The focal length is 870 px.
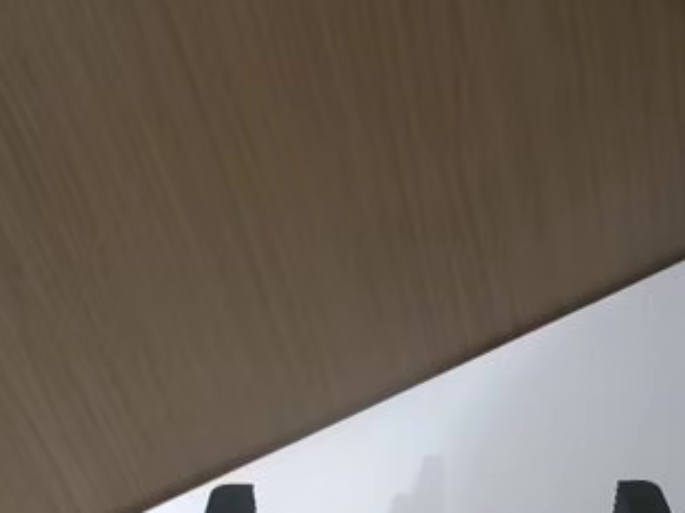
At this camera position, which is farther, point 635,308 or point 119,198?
point 635,308

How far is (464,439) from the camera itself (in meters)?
0.381

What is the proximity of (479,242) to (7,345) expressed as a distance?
0.217 metres

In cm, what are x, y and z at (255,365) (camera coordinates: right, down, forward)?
(-3.9, 5.0, 39.6)

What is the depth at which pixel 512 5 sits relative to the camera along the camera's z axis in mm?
389

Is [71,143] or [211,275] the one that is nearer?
[71,143]

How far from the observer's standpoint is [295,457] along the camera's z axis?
0.404 meters

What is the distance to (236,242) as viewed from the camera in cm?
37.4

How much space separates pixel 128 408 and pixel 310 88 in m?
0.158

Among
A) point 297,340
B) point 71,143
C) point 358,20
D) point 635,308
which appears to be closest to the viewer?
point 71,143

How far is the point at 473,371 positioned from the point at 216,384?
0.127 m

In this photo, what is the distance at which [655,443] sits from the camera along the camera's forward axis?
0.344 meters

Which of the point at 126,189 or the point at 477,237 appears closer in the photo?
the point at 126,189

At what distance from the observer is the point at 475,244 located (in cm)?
42.2

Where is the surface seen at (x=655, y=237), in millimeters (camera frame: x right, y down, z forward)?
(172, -10, 467)

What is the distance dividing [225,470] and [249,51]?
19.1 cm

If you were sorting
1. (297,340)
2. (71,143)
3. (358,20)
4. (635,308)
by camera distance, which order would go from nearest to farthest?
1. (71,143)
2. (358,20)
3. (297,340)
4. (635,308)

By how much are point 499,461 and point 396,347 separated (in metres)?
0.086

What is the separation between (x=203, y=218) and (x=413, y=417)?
13.6cm

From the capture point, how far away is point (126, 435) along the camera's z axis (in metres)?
0.382

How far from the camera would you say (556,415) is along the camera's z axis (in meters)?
0.378

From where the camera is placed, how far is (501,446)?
370mm

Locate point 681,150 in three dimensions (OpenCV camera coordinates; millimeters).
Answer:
(180, -56, 453)
